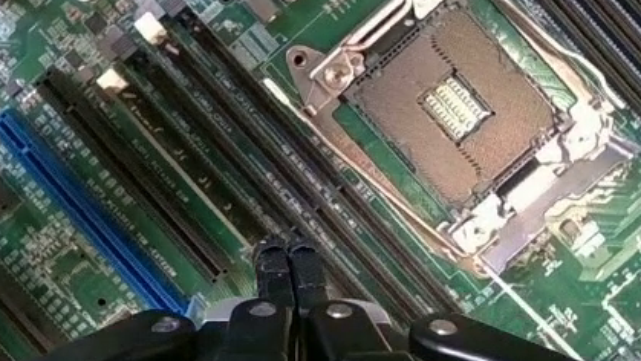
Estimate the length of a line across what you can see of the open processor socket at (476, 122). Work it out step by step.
Real size ≈ 8.4 cm
Endpoints: (371, 16), (555, 202)
Size in pixels = √((555 - 371)² + (202 - 16)²) = 262 px
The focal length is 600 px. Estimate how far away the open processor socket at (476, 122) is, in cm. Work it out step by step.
Depth = focal length × real size / size in pixels = 600 × 8.4 / 262 = 19.2 cm
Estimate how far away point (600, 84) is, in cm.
20.1
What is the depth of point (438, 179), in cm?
20.1
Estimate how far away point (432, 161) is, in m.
0.201
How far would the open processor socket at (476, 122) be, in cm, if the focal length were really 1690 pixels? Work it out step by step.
Depth = focal length × real size / size in pixels = 1690 × 8.4 / 262 = 54.2 cm
